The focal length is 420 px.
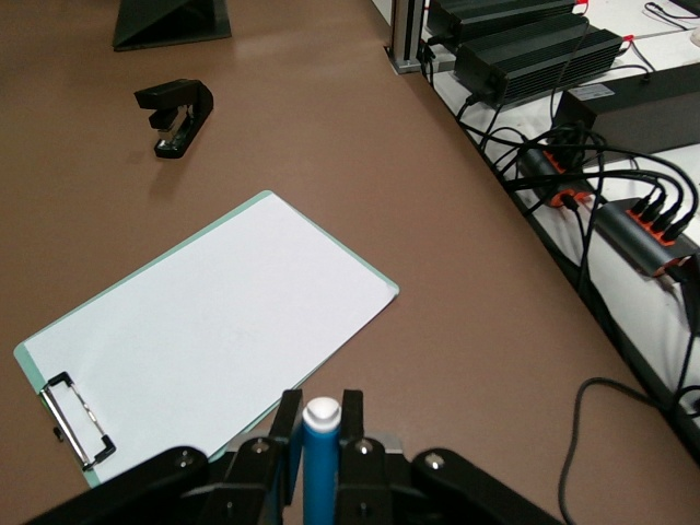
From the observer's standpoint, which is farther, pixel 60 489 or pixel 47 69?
pixel 47 69

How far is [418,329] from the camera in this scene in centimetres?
40.8

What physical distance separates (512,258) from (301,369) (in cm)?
25.6

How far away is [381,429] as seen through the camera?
1.149ft

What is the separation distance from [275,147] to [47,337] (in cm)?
35.1

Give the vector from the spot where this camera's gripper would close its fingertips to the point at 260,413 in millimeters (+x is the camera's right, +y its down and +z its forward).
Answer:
(-67, 67, 194)

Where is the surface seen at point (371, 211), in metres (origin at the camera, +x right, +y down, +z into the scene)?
(0.022, -0.063, 0.508)

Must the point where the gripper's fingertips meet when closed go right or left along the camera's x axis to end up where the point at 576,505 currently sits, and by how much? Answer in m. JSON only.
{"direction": "right", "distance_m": 0.179}

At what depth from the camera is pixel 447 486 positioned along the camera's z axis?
101 millimetres

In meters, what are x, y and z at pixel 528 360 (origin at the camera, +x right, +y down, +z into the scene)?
(0.162, 0.088, 0.388)

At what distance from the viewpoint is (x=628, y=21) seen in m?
0.831

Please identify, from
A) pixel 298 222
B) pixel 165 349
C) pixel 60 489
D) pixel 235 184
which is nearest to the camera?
pixel 60 489

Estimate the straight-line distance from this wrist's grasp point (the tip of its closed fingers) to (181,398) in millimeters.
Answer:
250

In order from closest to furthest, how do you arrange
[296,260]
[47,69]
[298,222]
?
[296,260] → [298,222] → [47,69]

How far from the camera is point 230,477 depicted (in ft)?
0.339

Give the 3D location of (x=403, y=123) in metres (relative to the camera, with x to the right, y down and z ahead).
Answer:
(0.074, -0.208, 0.621)

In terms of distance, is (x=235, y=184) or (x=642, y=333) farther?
(x=235, y=184)

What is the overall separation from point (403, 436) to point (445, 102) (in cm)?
51.9

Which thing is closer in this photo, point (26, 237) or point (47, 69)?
point (26, 237)

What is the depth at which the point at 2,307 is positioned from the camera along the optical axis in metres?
0.428

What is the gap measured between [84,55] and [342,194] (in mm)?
604

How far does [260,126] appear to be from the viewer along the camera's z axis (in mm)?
618

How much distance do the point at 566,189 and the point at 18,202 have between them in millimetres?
670

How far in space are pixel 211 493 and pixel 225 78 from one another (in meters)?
0.735

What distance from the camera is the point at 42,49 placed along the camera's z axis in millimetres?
774

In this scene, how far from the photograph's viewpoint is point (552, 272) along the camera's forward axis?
0.450 metres

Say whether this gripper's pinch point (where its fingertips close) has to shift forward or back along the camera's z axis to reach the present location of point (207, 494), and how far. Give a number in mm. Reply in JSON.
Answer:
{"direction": "back", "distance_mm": 58}
